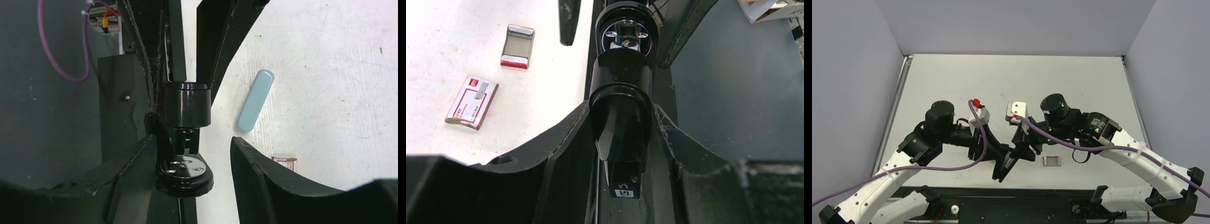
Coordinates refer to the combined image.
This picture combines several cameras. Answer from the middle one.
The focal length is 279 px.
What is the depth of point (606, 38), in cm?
15.7
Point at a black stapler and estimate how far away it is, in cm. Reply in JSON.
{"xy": [622, 95], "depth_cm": 11.4}
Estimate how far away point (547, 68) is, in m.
0.435
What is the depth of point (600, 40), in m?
0.159
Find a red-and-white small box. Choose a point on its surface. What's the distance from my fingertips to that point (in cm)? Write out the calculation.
Where the fingertips would meet: pixel (621, 109), depth ≈ 14.9 cm
Red-and-white small box: pixel (471, 101), depth ≈ 36.3 cm
Forward = object depth - fingertip depth = 36.3 - 14.9 = 21.4 cm
Right of the fingertips ≈ -20.5 cm
Down from the fingertips ≈ 1.5 cm
Total distance = sqrt(forward^2 + right^2 + down^2) = sqrt(21.4^2 + (-20.5)^2 + 1.5^2) = 29.7 cm
